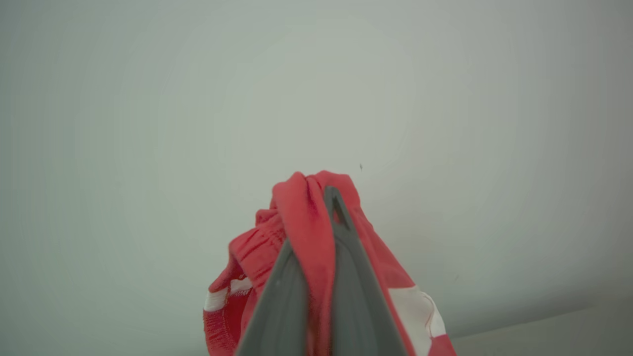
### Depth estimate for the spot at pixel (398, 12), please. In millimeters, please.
337 millimeters

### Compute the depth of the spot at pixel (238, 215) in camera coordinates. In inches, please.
15.3 inches

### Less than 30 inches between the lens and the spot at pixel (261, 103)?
Yes

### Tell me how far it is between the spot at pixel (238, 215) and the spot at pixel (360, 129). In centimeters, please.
23.6 centimeters

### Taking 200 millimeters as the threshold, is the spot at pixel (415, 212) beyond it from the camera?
Yes

